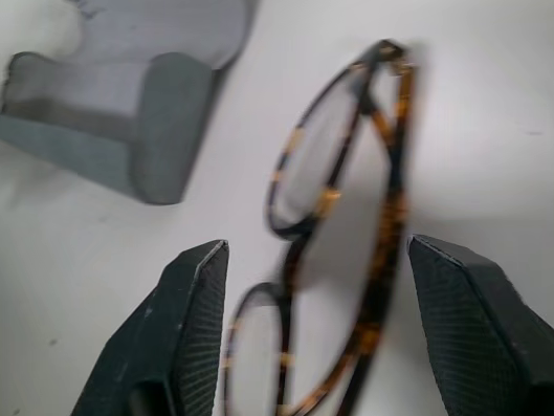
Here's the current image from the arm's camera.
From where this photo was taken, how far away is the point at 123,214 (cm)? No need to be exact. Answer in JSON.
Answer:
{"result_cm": 18}
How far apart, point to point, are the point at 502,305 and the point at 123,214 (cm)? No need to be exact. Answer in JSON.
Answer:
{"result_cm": 16}
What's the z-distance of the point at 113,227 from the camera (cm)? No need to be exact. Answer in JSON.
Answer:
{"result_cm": 18}
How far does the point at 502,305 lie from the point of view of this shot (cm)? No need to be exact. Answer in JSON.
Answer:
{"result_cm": 7}
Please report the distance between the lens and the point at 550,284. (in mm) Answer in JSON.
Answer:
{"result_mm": 89}
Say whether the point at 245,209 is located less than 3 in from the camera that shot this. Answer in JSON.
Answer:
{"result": false}
